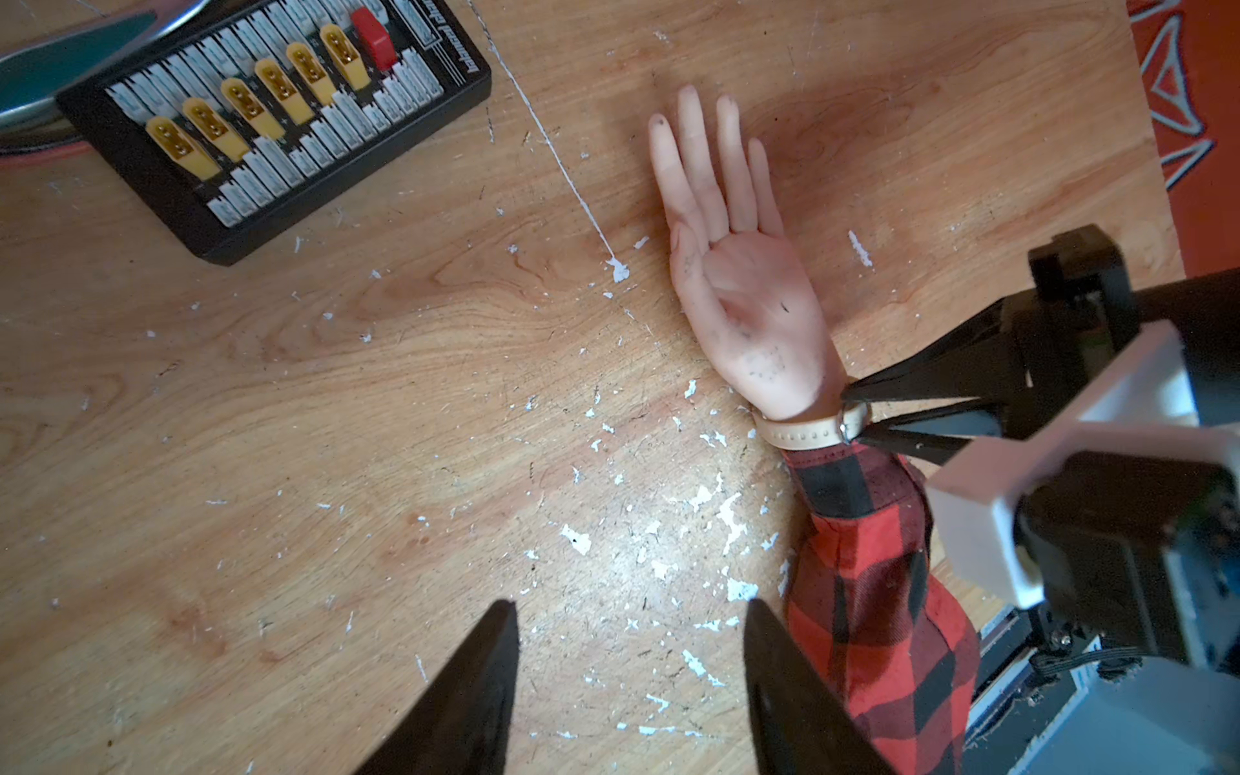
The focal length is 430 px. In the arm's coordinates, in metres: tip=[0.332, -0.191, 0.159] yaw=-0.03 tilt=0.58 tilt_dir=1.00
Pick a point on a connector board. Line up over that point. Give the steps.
Connector board: at (243, 119)
Going straight down, the gripper lands at: (541, 482)
Offset right in the picture ≈ -0.123 m
Offset up in the picture ≈ 0.148 m
Picture right, in the arm's axes = (cos(yaw), sin(yaw)) = (cos(-0.03), sin(-0.03)) = (1.000, -0.030)
Picture up, in the arm's axes = (-sin(yaw), cos(yaw)) = (0.030, 1.000)
Move = offset right × picture right + offset up × picture up = -0.123 × (1.000, -0.030) + 0.148 × (0.030, 1.000) = (-0.119, 0.152) m
New position = tip + move = (0.332, -0.191) + (-0.119, 0.152) = (0.213, -0.039) m
Distance to move = √((-0.119)² + 0.152²) = 0.193 m
Lined up to begin with (within 0.02 m)? 0.193 ≥ 0.02, so no
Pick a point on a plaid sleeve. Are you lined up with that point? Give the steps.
Plaid sleeve: at (880, 628)
Going straight down, the gripper lands at: (541, 482)
Offset right in the picture ≈ 0.174 m
Offset up in the picture ≈ -0.075 m
Picture right, in the arm's axes = (cos(yaw), sin(yaw)) = (cos(-0.03), sin(-0.03)) = (1.000, -0.030)
Picture up, in the arm's axes = (-sin(yaw), cos(yaw)) = (0.030, 1.000)
Move = offset right × picture right + offset up × picture up = 0.174 × (1.000, -0.030) + (-0.075) × (0.030, 1.000) = (0.172, -0.080) m
New position = tip + move = (0.332, -0.191) + (0.172, -0.080) = (0.504, -0.271) m
Distance to move = √(0.172² + (-0.080)²) = 0.190 m
Lined up (within 0.02 m)? 0.190 ≥ 0.02, so no
